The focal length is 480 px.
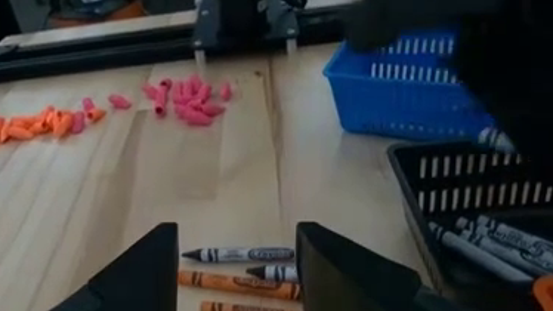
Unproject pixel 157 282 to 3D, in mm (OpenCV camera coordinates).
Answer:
(-19, 20, 73)

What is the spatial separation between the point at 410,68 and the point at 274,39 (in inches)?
6.69

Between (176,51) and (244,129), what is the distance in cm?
19.6

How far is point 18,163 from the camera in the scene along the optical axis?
42.2 cm

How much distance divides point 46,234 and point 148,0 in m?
2.488

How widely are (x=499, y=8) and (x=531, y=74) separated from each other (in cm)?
4.3

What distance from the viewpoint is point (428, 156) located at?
307 millimetres

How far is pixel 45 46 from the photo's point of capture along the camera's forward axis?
0.623 m

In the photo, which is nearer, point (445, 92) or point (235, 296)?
point (235, 296)

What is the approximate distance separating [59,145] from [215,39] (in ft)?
0.741

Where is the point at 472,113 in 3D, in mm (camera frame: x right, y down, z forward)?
(137, -30, 366)

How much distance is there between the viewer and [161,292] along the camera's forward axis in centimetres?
7.7

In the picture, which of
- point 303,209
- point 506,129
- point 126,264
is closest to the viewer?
point 126,264

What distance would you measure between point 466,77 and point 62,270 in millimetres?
270

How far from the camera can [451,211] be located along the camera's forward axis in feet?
1.052

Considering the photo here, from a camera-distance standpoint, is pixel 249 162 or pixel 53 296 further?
pixel 249 162

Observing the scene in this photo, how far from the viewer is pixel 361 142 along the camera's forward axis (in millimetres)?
408

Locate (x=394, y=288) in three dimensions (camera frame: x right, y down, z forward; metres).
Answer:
(0.017, 0.020, 0.076)

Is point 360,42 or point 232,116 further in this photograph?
point 232,116

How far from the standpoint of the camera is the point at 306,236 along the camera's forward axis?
9.9cm

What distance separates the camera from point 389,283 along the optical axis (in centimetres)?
7.7

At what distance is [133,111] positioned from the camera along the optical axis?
0.485 m

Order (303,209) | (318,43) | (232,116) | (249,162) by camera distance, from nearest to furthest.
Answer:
(303,209) → (249,162) → (232,116) → (318,43)
